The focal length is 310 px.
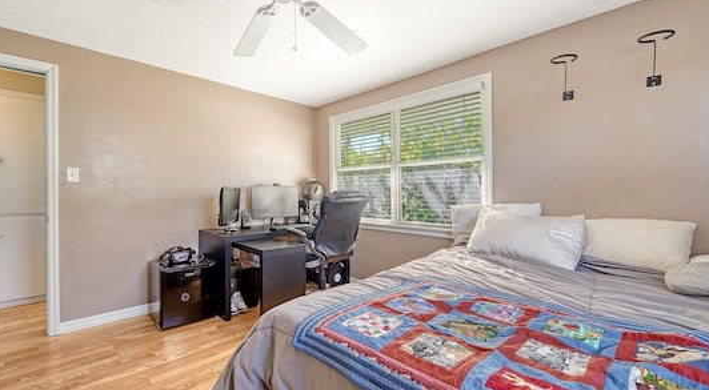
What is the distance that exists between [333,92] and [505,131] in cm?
191

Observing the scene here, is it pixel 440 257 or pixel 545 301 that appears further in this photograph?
pixel 440 257

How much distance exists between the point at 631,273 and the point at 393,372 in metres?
1.57

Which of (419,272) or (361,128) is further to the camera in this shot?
(361,128)

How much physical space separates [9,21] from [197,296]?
2.36 meters

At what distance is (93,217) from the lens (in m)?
2.41

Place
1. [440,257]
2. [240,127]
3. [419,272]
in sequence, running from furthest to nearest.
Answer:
[240,127]
[440,257]
[419,272]

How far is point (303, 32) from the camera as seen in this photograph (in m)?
2.20

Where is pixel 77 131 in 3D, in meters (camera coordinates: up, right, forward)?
(0.52, -2.23, 2.32)

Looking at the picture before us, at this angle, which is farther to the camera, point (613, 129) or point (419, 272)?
point (613, 129)

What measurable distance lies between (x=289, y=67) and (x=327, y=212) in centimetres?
143

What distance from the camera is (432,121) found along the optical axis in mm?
2978

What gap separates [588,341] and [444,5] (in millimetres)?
1893

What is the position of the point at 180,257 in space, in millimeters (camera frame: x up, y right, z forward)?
(-519, -1464, 2492)

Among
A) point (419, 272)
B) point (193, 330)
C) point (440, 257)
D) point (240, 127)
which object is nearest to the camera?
point (419, 272)

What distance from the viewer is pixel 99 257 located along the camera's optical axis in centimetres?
243

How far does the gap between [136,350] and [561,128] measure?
3331 millimetres

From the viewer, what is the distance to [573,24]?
2155 mm

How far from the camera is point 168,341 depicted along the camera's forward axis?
2197 mm

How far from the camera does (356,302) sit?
3.83ft

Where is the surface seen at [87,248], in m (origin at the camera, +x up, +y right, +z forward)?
(-0.43, -2.18, 2.37)

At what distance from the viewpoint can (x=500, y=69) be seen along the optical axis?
8.17ft

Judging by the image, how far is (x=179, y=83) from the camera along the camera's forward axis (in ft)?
9.28
